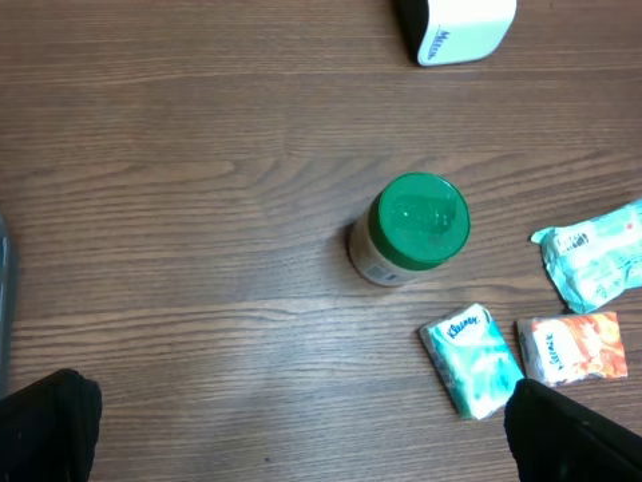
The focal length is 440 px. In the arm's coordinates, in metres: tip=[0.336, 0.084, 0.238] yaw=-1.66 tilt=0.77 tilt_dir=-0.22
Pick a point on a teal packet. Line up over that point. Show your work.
Teal packet: at (622, 252)
Spot straight below the gripper: (256, 383)
Error right in the picture ≈ 0.309 m
Error up in the picture ≈ 0.108 m
Picture right, in the arm's axes = (cos(yaw), sin(yaw)) = (cos(-1.66), sin(-1.66)) = (-0.089, -0.996)
Picture up, in the arm's axes = (-sin(yaw), cos(yaw)) = (0.996, -0.089)
Move = error right × picture right + error up × picture up = 0.309 × (-0.089, -0.996) + 0.108 × (0.996, -0.089) = (0.080, -0.317) m
Target = tip + move = (0.336, 0.084) + (0.080, -0.317) = (0.416, -0.233) m
Length of the move = √(0.080² + (-0.317)²) = 0.327 m
Already lined up (within 0.02 m)? 0.327 ≥ 0.02, so no
